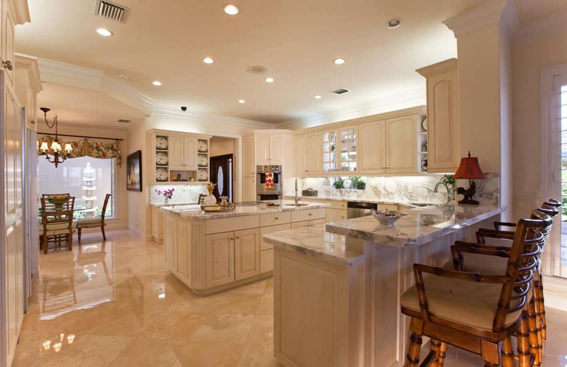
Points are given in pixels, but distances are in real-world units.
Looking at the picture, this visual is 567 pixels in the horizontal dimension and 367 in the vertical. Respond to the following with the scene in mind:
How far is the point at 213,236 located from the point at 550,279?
3.57 meters

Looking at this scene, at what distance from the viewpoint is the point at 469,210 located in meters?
2.27

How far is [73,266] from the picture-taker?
413cm

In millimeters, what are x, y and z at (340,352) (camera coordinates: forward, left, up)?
(1458, -296, -877)

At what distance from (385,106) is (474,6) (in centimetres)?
288

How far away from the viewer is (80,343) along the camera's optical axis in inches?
87.4

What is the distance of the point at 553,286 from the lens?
2.89 m

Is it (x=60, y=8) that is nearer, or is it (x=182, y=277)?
(x=60, y=8)

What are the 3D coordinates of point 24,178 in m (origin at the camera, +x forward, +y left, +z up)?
(2.74, 2.53, 0.05)

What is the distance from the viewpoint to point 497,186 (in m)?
2.58

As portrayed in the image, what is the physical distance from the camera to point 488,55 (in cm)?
261

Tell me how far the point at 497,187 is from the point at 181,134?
5610 millimetres

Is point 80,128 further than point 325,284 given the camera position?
Yes

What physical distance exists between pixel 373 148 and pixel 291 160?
2.14 m

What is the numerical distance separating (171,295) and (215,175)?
5.36 metres

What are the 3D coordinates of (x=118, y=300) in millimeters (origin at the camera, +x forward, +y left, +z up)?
(2980, 1753, -1247)

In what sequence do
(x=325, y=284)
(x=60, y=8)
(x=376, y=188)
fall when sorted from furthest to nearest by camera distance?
(x=376, y=188) → (x=60, y=8) → (x=325, y=284)

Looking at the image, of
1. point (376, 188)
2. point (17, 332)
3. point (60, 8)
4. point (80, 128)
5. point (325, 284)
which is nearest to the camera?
point (325, 284)

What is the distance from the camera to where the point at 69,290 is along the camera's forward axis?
3258 millimetres

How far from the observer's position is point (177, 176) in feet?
20.9

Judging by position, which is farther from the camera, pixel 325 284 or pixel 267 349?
pixel 267 349

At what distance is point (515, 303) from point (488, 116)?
1907 millimetres

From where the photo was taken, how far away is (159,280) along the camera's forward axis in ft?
11.6
